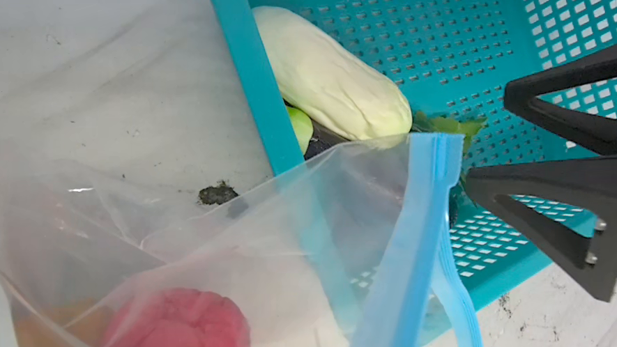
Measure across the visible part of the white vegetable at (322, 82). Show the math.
Actual size ≈ 4.5 cm
Edge pixels: (303, 110), (346, 50)
Size in pixels = √((346 - 303)² + (110 - 50)²) = 74 px
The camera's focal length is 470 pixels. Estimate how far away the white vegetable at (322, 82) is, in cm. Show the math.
Depth = focal length · actual size / size in pixels = 470 · 4.5 / 74 = 28.6 cm
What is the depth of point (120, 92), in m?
0.284
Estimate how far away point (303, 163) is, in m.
0.227
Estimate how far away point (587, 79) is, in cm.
22.7
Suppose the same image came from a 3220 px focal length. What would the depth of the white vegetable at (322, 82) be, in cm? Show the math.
Depth = focal length · actual size / size in pixels = 3220 · 4.5 / 74 = 195.8 cm
